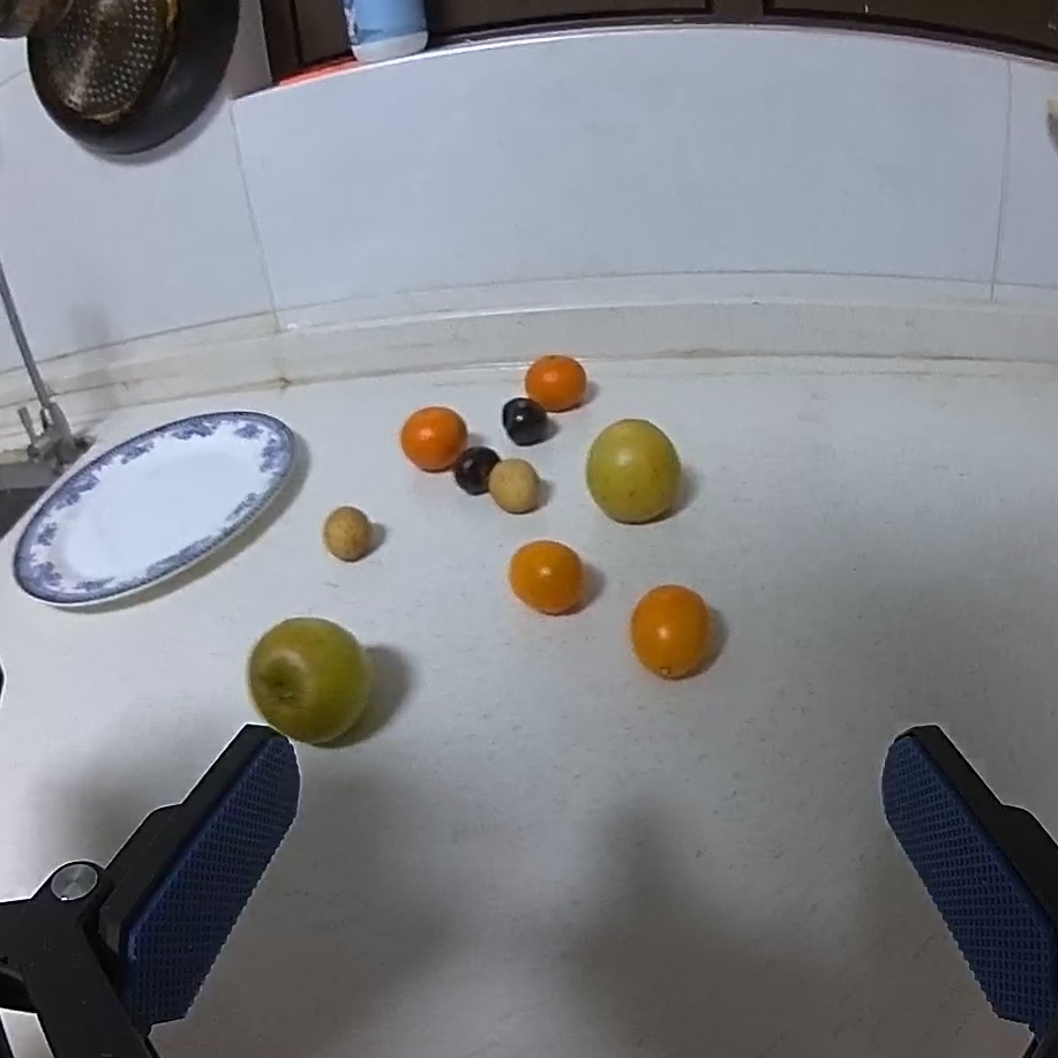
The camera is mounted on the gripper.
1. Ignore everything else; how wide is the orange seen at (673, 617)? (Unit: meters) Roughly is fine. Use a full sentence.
The estimated width of the orange seen at (673, 617) is 0.03 metres.
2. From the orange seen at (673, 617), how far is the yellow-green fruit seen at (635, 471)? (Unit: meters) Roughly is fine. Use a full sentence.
A straight line from the orange seen at (673, 617) to the yellow-green fruit seen at (635, 471) would be 0.10 metres long.
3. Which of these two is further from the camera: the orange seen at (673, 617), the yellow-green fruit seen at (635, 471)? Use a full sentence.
Comparing how far the orange seen at (673, 617) and the yellow-green fruit seen at (635, 471) are from the camera, the farther is the yellow-green fruit.
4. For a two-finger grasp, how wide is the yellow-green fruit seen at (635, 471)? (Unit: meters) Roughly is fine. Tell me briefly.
The yellow-green fruit seen at (635, 471) measures 0.05 metres across.
